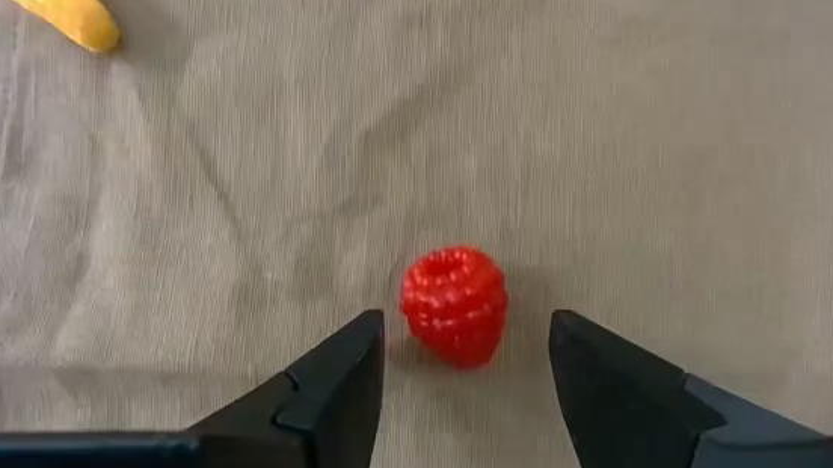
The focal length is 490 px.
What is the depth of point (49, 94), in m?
0.108
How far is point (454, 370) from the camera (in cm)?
11.5
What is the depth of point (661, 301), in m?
0.120
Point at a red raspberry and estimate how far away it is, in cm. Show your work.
Location: (453, 302)
Opposite edges: (454, 246), (454, 367)
Size in pixels = 367 - 246 = 121 px
Real size ≈ 2.7 cm
Depth = focal length × real size / size in pixels = 490 × 2.7 / 121 = 10.9 cm
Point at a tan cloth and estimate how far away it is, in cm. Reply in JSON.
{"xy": [670, 154], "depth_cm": 12.3}
